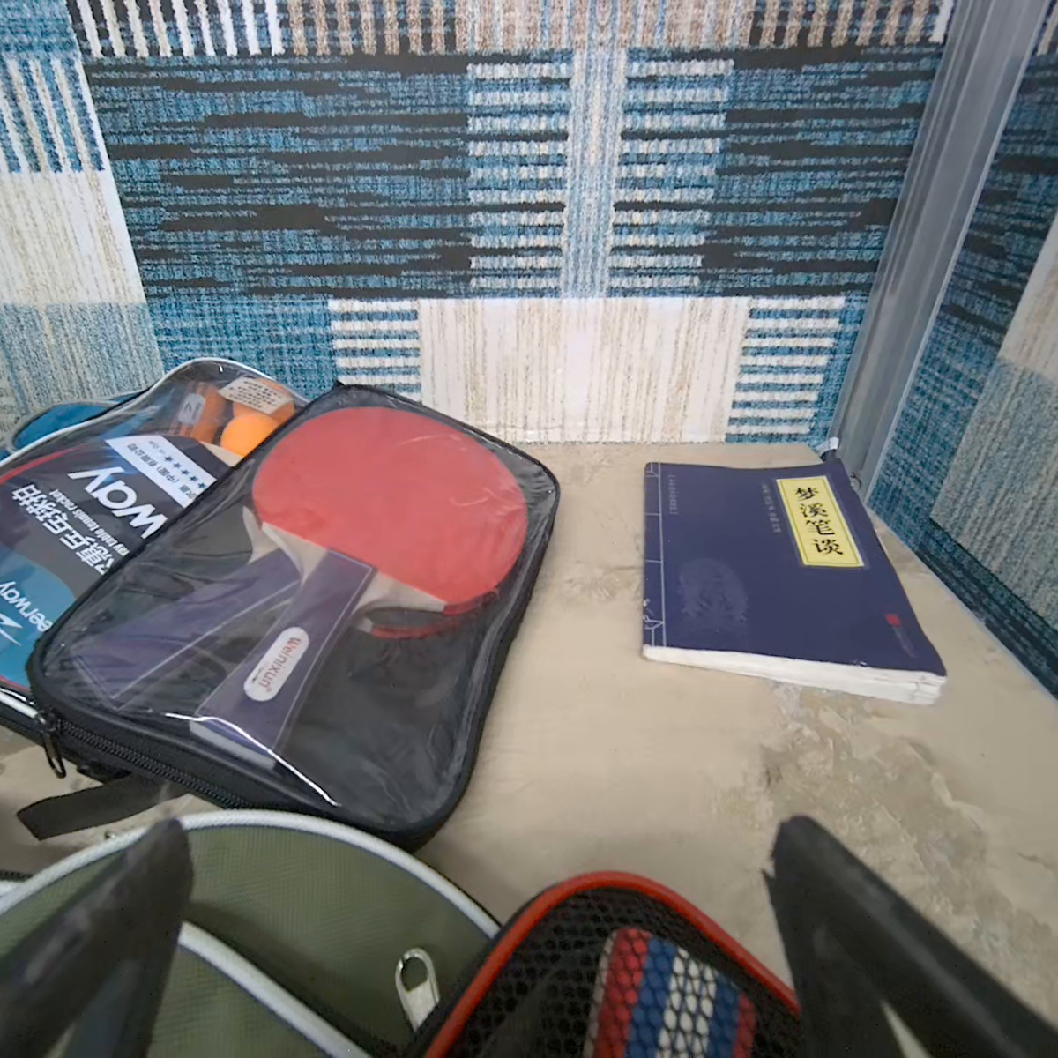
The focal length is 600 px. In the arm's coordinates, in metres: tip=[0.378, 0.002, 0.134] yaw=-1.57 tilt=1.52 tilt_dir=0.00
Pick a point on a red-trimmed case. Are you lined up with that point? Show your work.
Red-trimmed case: pixel (572, 927)
Going straight down, the gripper lands at: (488, 1035)
Gap right in the picture ≈ 0.020 m
Gap up in the picture ≈ 0.019 m
Picture right, in the arm's axes = (cos(yaw), sin(yaw)) = (cos(-1.57), sin(-1.57)) = (0.001, -1.000)
Picture up, in the arm's axes = (-sin(yaw), cos(yaw)) = (1.000, 0.001)
Move = gap right × picture right + gap up × picture up = 0.020 × (0.001, -1.000) + 0.019 × (1.000, 0.001) = (0.019, -0.020) m
Target = tip + move = (0.378, 0.002) + (0.019, -0.020) = (0.397, -0.018) m
Length of the move = √(0.019² + (-0.020)²) = 0.028 m
Lined up (within 0.02 m)? 0.028 ≥ 0.02, so no
